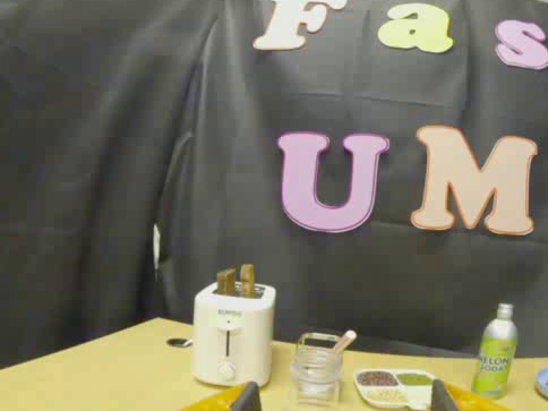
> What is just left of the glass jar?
a white toaster
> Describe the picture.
A yellow table holds a white toaster with bread in it, a glass jar, a divided dish and a green bottle, in front of a black curtain with colourful letters.
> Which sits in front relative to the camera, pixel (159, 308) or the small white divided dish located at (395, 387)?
The small white divided dish located at (395, 387).
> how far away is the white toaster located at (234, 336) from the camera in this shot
50.7 cm.
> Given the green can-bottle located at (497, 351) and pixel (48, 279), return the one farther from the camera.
Pixel (48, 279).
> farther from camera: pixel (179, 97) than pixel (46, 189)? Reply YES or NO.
YES.
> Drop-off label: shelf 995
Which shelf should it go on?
shelf 995
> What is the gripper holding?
nothing
